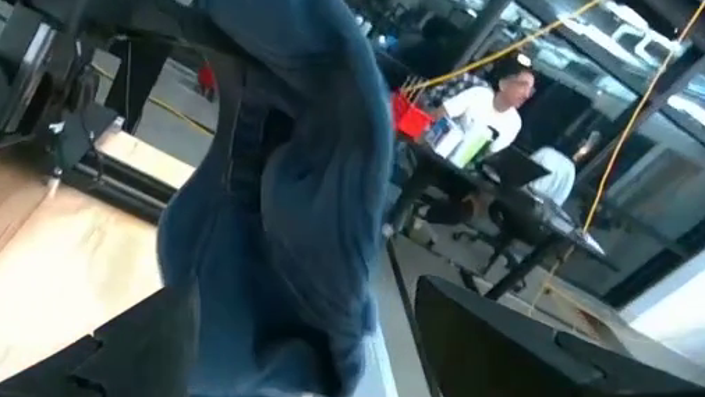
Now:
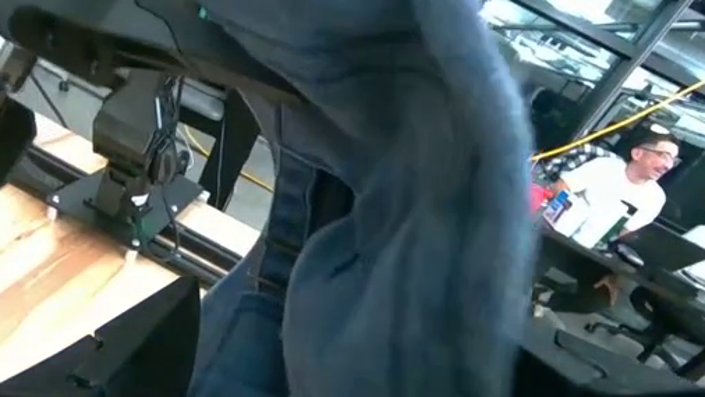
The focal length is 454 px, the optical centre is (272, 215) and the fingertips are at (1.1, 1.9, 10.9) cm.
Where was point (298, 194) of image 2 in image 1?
[254, 122]
